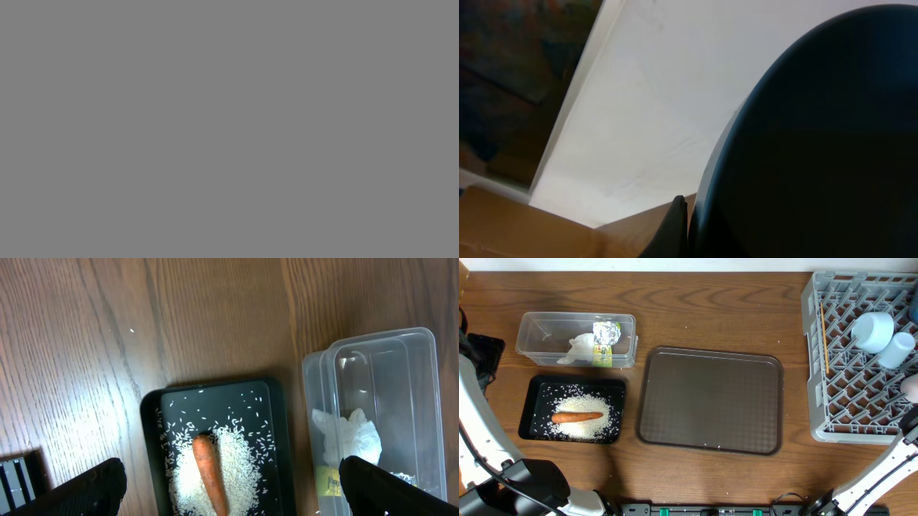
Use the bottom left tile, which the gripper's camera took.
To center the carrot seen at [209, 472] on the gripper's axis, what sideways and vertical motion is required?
Roughly 3.0 cm left and 17.5 cm down.
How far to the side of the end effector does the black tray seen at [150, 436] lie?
My estimate is 11.1 cm left.
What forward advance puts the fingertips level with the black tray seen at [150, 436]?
Approx. 18.7 cm.
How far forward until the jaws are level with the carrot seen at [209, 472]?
The carrot seen at [209, 472]: 16.6 cm.
